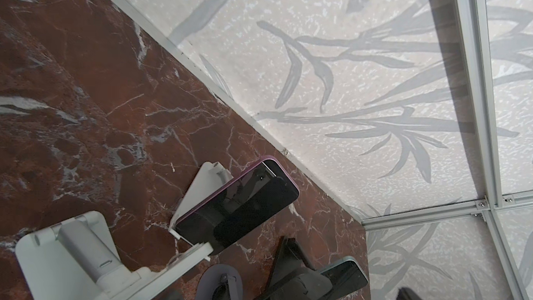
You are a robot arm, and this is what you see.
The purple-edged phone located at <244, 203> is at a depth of 31 centimetres.
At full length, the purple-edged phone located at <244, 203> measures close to 14 centimetres.
